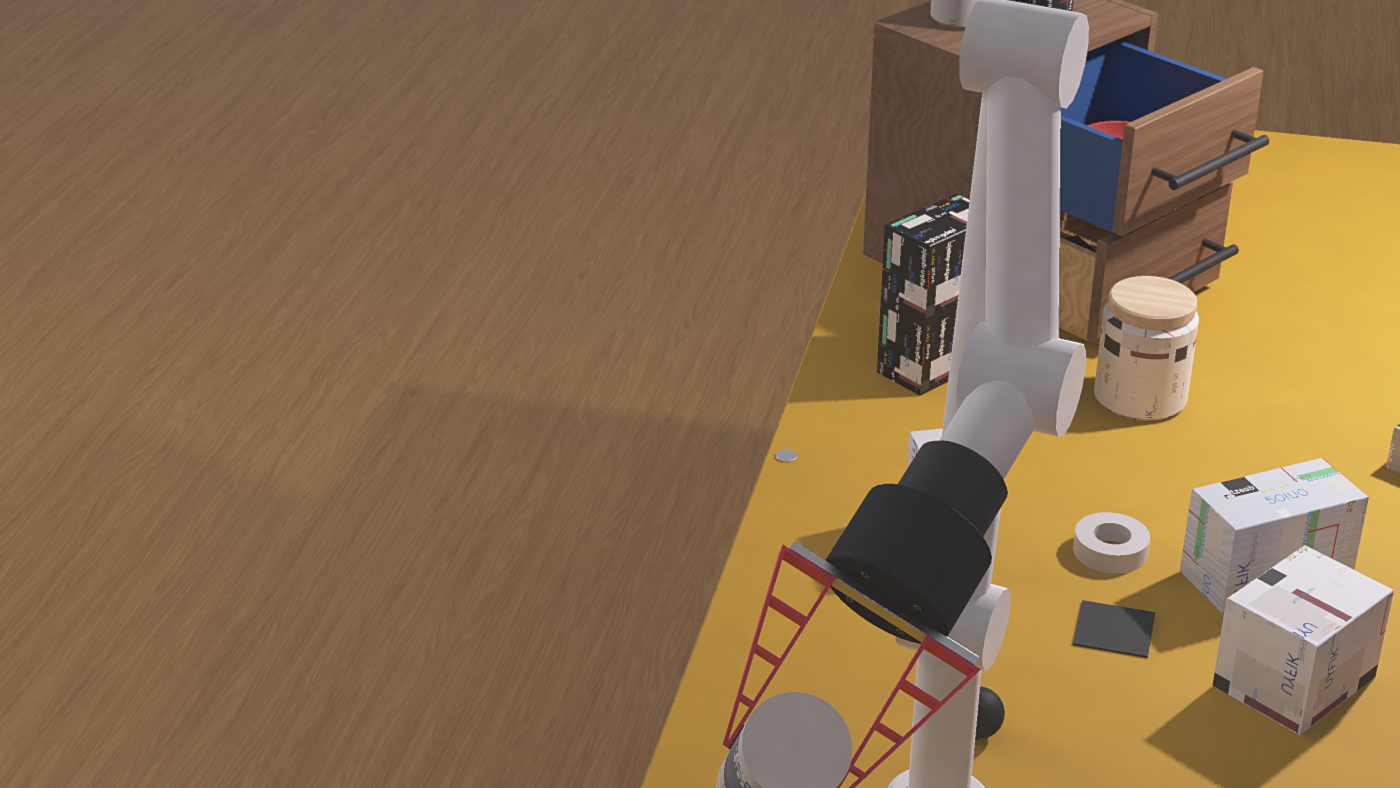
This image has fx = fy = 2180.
the spot at pixel (x=920, y=461) depth value:
1.25 m
the spot at pixel (x=920, y=461) to the box at (x=1269, y=525) dist:
0.61 m
the spot at pixel (x=235, y=194) to the spot at pixel (x=877, y=572) straight line:
3.36 m
the spot at pixel (x=1357, y=721) camera depth:
1.67 m
the box at (x=1269, y=525) distance from lens:
1.75 m
